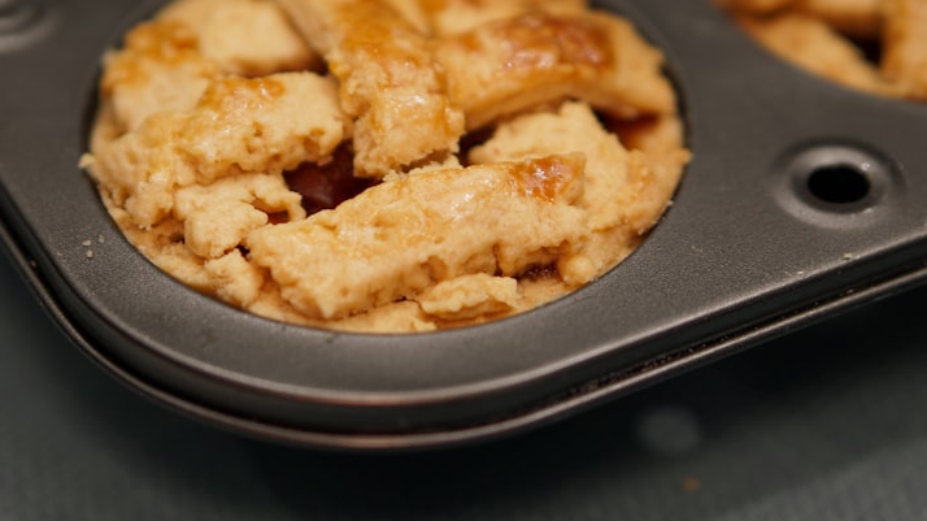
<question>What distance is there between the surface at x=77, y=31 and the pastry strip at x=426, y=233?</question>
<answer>6.4 centimeters</answer>
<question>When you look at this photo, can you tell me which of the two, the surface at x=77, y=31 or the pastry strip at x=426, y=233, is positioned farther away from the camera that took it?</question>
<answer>the surface at x=77, y=31</answer>
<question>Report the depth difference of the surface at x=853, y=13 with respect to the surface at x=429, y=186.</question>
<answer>3.9 centimeters</answer>
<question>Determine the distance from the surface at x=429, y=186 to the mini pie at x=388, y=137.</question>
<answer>0.9 centimeters</answer>
